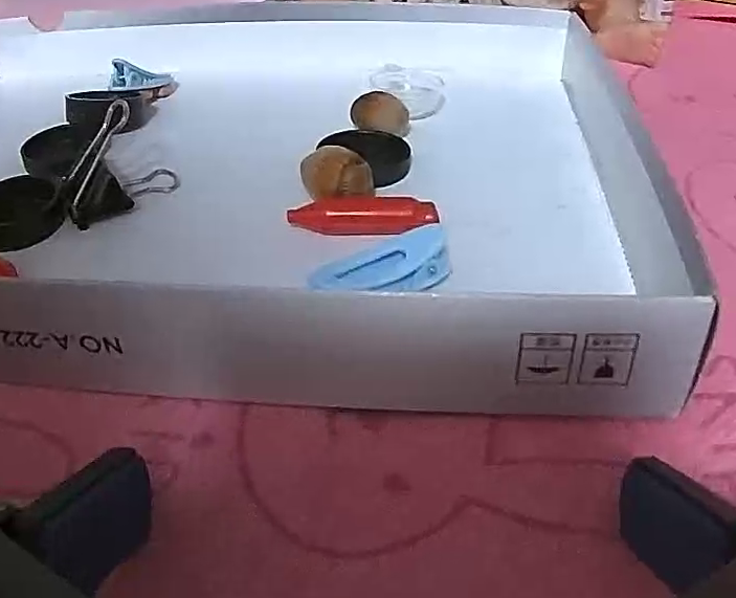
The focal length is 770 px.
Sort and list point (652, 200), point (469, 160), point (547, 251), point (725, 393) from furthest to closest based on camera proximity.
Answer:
point (469, 160)
point (547, 251)
point (652, 200)
point (725, 393)

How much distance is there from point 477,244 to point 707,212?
9.0 cm

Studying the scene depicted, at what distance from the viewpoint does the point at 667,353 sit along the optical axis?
16.3 centimetres

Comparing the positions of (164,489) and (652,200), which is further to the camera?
(652,200)

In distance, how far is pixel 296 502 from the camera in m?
0.160

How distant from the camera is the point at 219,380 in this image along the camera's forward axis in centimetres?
17.7

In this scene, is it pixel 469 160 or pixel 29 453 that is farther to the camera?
pixel 469 160

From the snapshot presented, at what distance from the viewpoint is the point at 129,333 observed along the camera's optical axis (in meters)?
0.171

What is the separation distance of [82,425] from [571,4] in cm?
34.2

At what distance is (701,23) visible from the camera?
441 millimetres

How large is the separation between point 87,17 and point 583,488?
1.057ft

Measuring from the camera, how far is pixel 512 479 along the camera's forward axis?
0.165 meters

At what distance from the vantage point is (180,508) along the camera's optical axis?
0.521 feet

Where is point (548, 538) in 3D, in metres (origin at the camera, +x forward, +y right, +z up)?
(0.152, 0.037, -0.049)

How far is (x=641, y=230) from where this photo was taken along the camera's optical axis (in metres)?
0.215

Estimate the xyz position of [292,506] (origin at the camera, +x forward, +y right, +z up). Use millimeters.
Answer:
(160, -16, -43)

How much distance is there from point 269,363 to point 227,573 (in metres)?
0.048

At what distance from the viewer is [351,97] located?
12.57 inches

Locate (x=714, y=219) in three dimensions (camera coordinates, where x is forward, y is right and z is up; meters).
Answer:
(0.252, 0.120, 0.027)

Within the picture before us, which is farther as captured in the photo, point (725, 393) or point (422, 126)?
point (422, 126)

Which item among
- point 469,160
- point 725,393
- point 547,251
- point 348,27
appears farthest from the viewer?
point 348,27

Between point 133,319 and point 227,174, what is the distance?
0.113 metres

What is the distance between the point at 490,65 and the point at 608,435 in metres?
0.221
